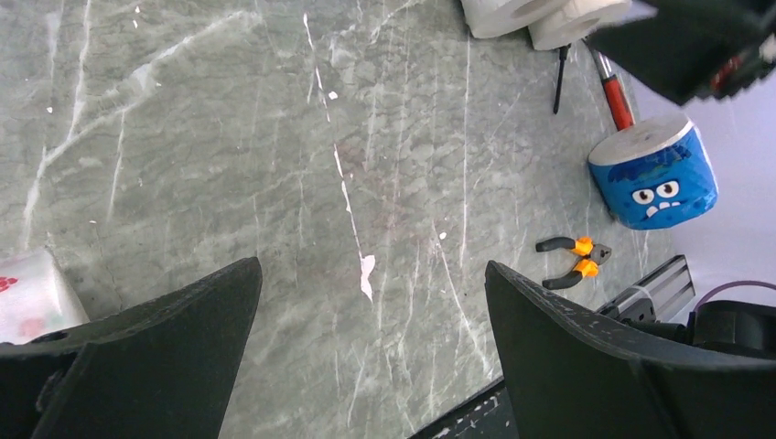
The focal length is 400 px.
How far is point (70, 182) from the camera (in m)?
0.191
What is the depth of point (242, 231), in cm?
23.7
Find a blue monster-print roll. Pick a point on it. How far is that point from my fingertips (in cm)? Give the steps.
Where the fingertips would meet: at (370, 268), depth ≈ 14.9 cm
Blue monster-print roll: at (654, 174), depth ≈ 44.1 cm
Forward = object depth − fingertip depth = 44.1 − 14.9 = 29.2 cm
Right of the fingertips ≈ 30.8 cm
Down from the fingertips ≈ -7.1 cm
Straight-line distance = √(forward² + right² + down²) = √(29.2² + 30.8² + (-7.1)²) = 43.0 cm
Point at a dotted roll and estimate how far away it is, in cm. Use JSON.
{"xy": [27, 293], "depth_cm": 16.6}
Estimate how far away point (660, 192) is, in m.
0.447
